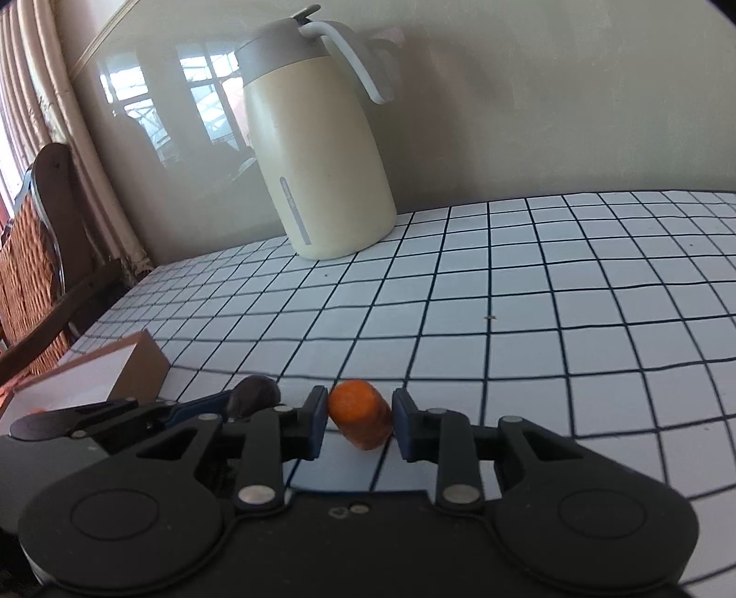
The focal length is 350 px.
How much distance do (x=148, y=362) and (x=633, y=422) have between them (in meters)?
0.358

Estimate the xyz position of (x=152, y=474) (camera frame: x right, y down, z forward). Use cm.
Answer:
(-4.3, 3.5, 5.3)

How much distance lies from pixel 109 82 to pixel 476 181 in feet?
2.423

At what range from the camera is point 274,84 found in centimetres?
28.9

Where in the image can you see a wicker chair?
[29,258]

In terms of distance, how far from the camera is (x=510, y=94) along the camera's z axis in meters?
0.339

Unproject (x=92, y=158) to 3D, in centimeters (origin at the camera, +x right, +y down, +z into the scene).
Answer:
(-60.8, -32.3, 54.5)

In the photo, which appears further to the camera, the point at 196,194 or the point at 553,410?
the point at 196,194

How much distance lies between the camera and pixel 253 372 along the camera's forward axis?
25.6 cm

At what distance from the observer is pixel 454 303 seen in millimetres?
254

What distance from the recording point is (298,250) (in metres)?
0.403

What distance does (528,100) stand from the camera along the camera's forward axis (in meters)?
0.336

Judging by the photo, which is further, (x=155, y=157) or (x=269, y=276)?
(x=155, y=157)

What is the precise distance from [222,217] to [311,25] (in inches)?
15.66

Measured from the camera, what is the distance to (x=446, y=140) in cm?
39.8

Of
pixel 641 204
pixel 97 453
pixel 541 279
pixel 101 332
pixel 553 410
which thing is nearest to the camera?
pixel 97 453

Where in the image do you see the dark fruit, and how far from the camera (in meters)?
[254,396], 0.182 meters

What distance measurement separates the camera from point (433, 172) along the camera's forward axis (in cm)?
42.8

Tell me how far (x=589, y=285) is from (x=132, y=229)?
0.848 metres
